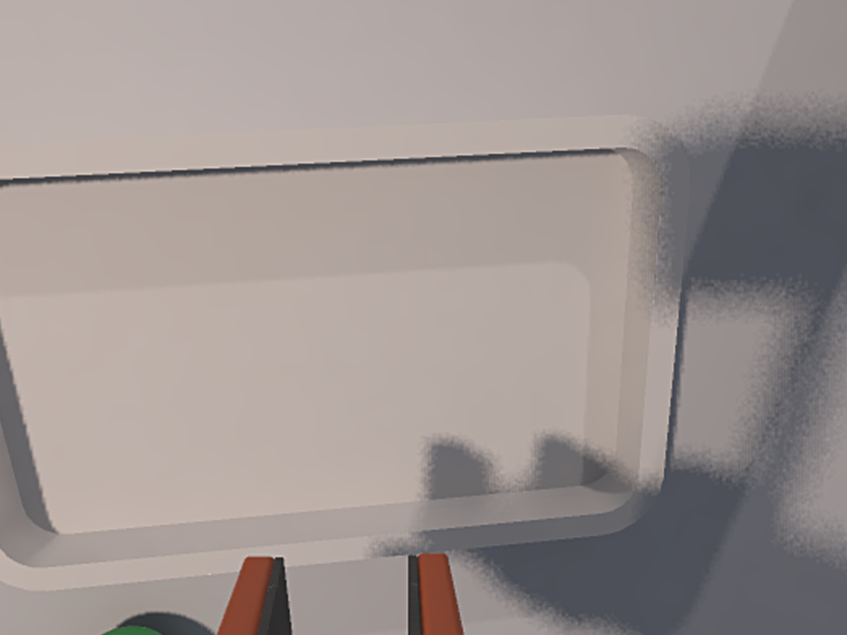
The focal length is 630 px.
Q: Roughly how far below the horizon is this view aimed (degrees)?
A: 73
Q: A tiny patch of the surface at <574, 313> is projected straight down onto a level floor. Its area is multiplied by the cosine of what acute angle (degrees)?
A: 0
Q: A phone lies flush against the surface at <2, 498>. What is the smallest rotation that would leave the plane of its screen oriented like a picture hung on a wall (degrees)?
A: 0
